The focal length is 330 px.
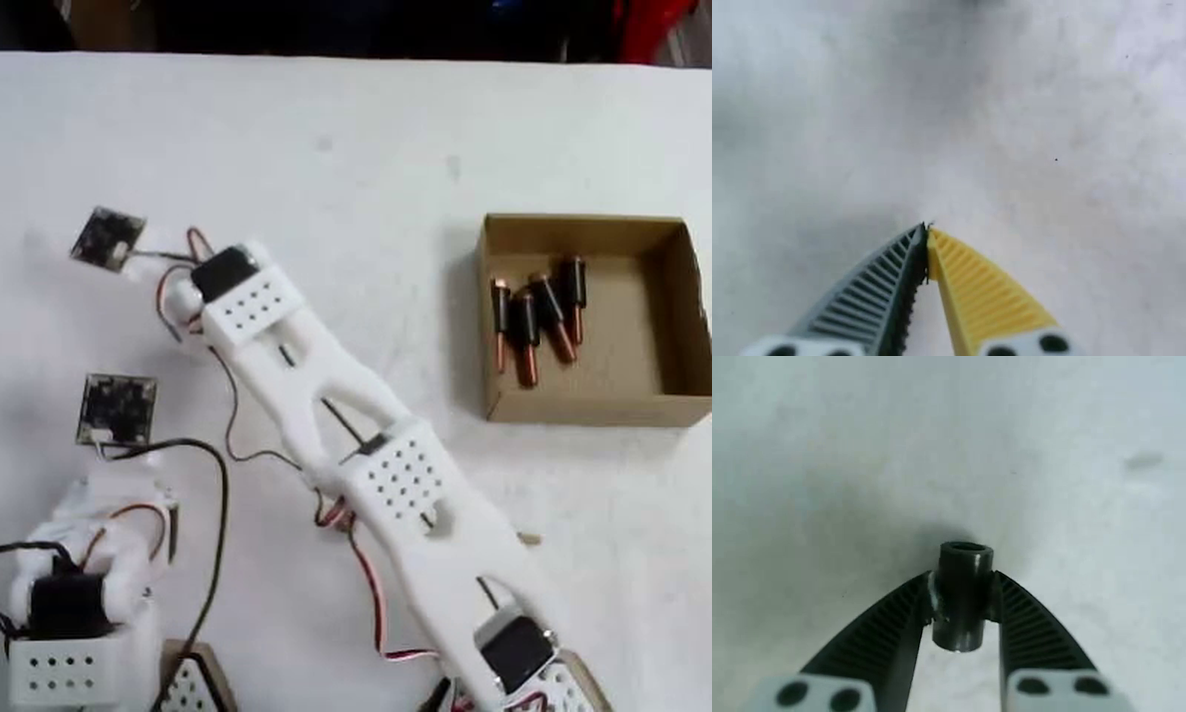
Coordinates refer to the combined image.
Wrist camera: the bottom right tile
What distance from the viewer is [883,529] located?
0.14 meters

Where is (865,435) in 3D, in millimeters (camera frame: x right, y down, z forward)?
(-37, -40, 135)

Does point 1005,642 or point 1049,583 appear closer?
point 1005,642

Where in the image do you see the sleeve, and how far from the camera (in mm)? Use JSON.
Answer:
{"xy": [963, 601], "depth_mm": 124}

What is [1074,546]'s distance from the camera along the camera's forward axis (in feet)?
0.47

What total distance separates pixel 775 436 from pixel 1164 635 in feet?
0.62

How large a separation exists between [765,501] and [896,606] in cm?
7.5

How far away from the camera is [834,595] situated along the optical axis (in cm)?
14.9

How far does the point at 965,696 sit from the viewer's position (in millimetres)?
159

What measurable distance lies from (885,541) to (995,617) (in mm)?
59

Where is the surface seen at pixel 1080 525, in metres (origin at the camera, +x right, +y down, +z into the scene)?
(0.053, -0.004, 0.143)

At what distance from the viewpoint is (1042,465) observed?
0.14 metres

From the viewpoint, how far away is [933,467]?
0.14 m

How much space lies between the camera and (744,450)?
5.19 inches

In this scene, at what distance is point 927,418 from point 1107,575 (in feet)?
0.34

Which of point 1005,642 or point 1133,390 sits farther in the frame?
point 1133,390

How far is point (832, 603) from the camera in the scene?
149 millimetres
